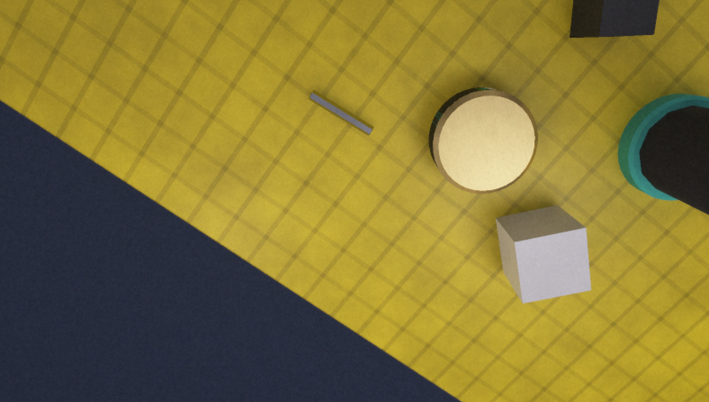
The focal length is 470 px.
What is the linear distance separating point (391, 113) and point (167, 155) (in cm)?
20.1

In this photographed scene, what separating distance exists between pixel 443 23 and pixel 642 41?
0.165m

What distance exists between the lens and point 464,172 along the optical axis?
0.382 meters

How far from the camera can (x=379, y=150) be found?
413 mm

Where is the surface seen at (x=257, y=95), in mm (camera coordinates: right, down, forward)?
(-82, -90, 401)

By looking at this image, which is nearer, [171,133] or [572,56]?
[572,56]

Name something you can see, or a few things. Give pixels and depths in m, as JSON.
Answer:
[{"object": "can", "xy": [483, 140], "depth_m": 0.373}, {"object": "block", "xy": [543, 253], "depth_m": 0.379}]

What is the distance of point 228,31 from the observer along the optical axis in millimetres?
386

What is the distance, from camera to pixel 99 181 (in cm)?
120.3

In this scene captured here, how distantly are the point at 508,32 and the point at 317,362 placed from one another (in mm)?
1175

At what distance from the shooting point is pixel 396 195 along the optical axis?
426 millimetres

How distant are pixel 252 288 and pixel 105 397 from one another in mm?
589

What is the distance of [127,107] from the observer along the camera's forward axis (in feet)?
1.332

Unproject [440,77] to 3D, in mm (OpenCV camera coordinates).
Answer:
(72, -103, 393)

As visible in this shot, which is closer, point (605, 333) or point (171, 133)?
point (171, 133)

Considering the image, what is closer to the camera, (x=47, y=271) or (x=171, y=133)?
(x=171, y=133)

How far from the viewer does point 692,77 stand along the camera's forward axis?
0.389 meters

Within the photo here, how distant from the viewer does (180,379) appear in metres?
1.385
